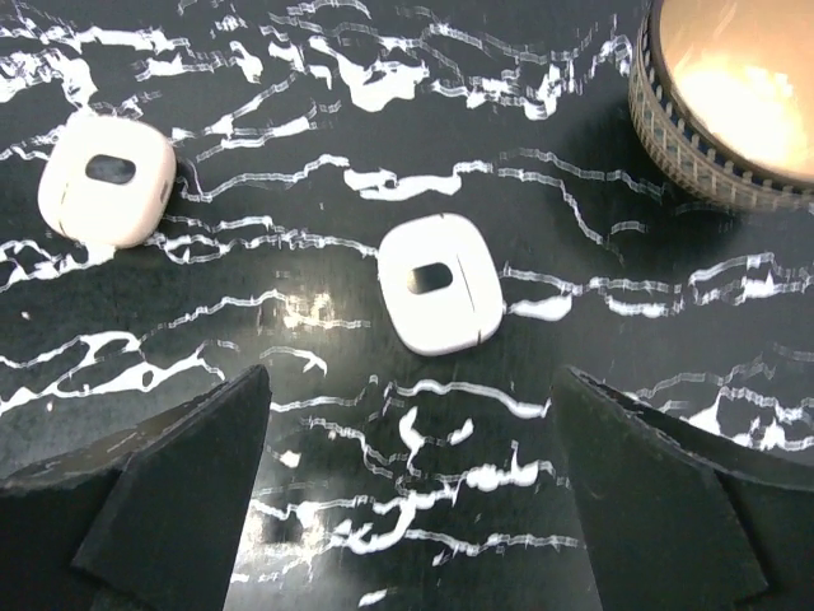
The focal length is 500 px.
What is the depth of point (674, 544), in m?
0.08
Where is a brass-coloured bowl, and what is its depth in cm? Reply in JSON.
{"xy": [738, 102], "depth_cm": 22.5}
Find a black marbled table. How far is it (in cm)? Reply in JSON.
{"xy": [318, 77], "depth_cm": 23.6}
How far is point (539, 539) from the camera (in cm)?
19.3
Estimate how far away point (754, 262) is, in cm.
22.7
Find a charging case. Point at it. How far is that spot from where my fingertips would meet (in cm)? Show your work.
Where the fingertips would meet: pixel (406, 376), depth ≈ 14.9 cm
Charging case: pixel (440, 283), depth ≈ 19.0 cm
Forward = object depth - fingertip depth = 19.0 - 14.9 = 4.1 cm
Right of the fingertips ≈ 1.3 cm
Down from the fingertips ≈ -3.0 cm
Distance = √(forward² + right² + down²) = √(4.1² + 1.3² + (-3.0)²) = 5.2 cm
